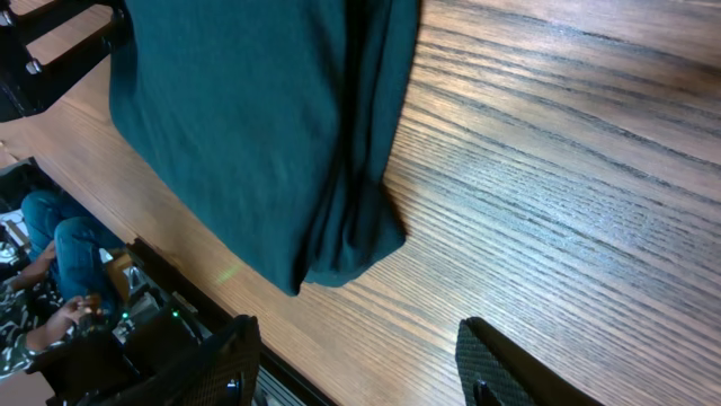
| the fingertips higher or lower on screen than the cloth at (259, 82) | lower |
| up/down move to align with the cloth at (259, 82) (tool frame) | up by 5.3 cm |
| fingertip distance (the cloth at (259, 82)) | 10.5 cm |
